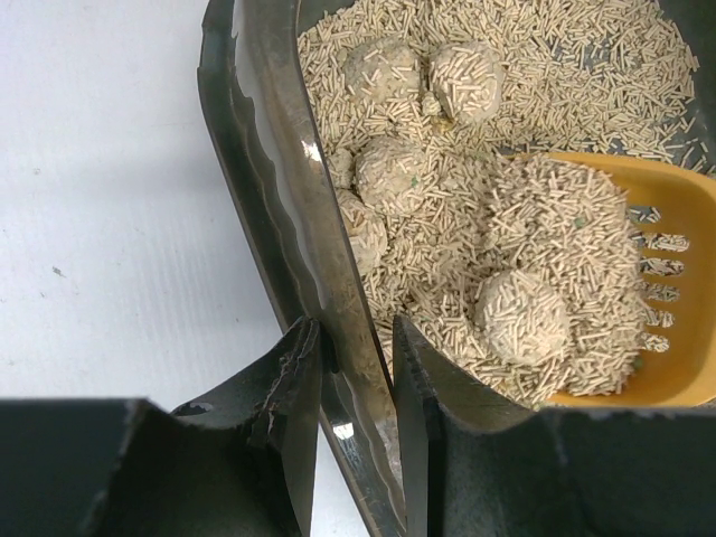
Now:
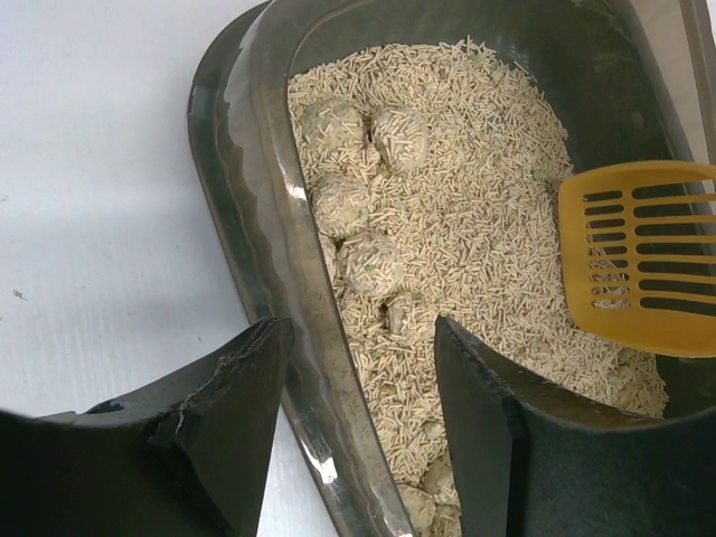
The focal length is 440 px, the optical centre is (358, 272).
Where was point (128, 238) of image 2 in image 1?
[159, 211]
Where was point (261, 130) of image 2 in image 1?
[265, 85]
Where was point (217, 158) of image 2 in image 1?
[232, 121]
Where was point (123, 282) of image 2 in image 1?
[157, 259]
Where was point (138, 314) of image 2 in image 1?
[173, 293]
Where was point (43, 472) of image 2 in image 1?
on the gripper
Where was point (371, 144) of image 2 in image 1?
[429, 93]
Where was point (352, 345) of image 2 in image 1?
hidden
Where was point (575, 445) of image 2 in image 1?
on the gripper
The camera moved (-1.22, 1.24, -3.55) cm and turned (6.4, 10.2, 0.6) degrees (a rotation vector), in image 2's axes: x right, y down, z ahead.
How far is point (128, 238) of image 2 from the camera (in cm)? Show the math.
Match in image 1: (159, 211)
Lens distortion: small
Without the rotation = (159, 211) rotated by (-6.4, -10.2, -0.6) degrees = (57, 260)
Disparity in x = 57 − 128 = -71 px
Pixels from centre = 57 − 358 = -301 px
Depth = (focal length × move right − pixels from centre × move ahead) / disparity = (440 × (-1.22) − (-301) × (-3.55)) / (-71) = (-536.8 − 1068.55) / (-71) = -1605.35 / (-71) = 22.6 cm
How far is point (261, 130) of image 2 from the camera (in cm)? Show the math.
Match in image 1: (265, 85)
Lens distortion: small
Without the rotation = (265, 85) rotated by (-6.4, -10.2, -0.6) degrees = (183, 134)
Disparity in x = 183 − 261 = -78 px
Pixels from centre = 183 − 358 = -175 px
Depth = (focal length × move right − pixels from centre × move ahead) / disparity = (440 × (-1.22) − (-175) × (-3.55)) / (-78) = (-536.8 − 621.25) / (-78) = -1158.05 / (-78) = 14.8 cm
